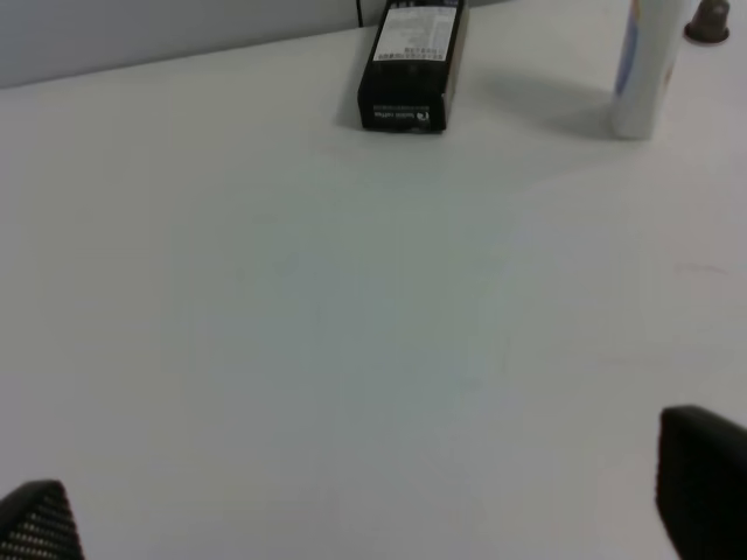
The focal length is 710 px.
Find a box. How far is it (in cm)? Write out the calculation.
Pixel: (409, 84)
Edges: (370, 55), (457, 73)
Apparent span = sqrt((457 - 370)**2 + (73 - 55)**2) = 89 px
Real span ~ 6.4 cm
Distance = focal length * real span / apparent span = 710 * 6.4 / 89 = 51.1 cm
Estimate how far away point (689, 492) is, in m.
0.107
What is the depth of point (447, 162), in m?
0.495
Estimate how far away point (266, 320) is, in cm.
41.9
